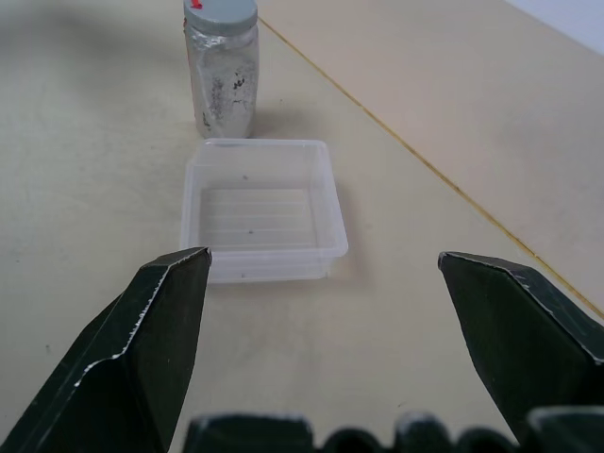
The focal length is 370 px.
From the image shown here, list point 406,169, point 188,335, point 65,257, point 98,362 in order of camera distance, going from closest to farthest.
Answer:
1. point 98,362
2. point 188,335
3. point 65,257
4. point 406,169

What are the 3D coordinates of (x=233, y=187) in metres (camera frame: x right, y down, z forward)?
(-0.051, -0.031, 0.301)

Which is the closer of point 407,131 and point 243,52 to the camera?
point 243,52

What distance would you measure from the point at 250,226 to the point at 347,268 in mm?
78

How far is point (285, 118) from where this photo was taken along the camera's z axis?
35.8 centimetres

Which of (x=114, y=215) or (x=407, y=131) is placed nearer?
(x=114, y=215)

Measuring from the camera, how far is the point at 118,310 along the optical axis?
0.06 m

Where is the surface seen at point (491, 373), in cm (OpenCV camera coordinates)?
(4.2, 3.1, 7.9)

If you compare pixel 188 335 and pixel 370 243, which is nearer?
pixel 188 335

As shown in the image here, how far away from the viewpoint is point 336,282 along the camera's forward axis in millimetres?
261

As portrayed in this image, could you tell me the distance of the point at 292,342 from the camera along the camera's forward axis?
9.19 inches

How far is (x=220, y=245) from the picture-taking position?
0.27 m

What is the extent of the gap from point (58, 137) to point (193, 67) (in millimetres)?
131

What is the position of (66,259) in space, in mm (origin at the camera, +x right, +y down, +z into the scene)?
(-152, 22, 245)

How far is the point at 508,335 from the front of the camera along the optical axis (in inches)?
2.89

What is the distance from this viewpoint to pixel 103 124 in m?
0.32

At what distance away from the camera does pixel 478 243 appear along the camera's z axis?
0.992 ft

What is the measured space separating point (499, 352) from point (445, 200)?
0.883 ft

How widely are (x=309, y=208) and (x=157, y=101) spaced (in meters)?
0.18

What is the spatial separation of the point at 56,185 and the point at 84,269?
3.16 inches

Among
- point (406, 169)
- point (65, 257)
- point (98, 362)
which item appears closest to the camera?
point (98, 362)

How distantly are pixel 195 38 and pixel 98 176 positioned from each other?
0.420 ft

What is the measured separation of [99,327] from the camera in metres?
0.06
